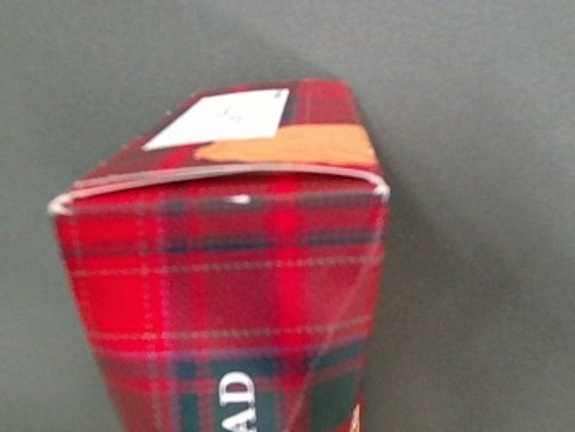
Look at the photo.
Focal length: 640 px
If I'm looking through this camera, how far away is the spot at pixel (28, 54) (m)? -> 0.190 m from the camera.
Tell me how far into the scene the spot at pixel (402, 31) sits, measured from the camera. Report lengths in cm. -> Roughly 17.0 cm from the viewpoint.
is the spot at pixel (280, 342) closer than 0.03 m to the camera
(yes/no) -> No.
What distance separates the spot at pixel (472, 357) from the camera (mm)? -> Close to 192 mm.
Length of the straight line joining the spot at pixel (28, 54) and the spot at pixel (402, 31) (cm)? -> approx 10.7 cm
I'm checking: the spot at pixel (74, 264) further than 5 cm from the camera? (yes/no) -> Yes.
